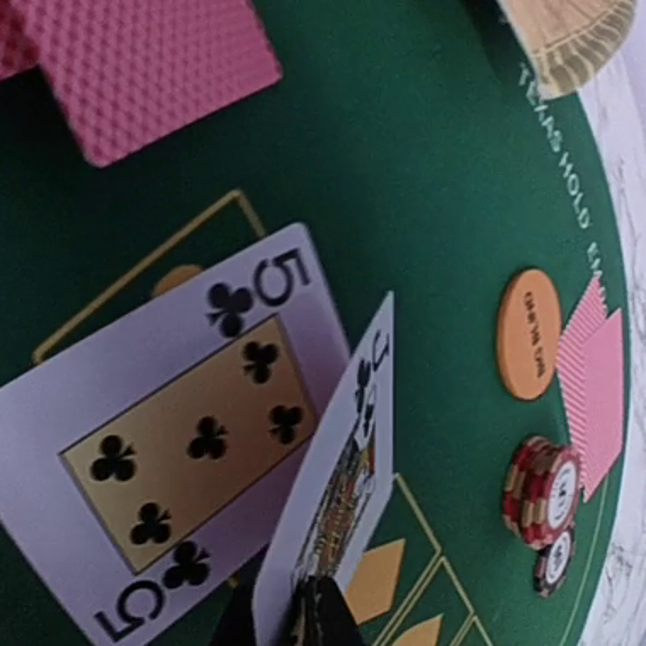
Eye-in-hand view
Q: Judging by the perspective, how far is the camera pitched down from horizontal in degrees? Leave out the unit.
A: 46
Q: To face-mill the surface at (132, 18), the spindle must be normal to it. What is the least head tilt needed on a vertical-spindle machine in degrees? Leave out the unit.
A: 15
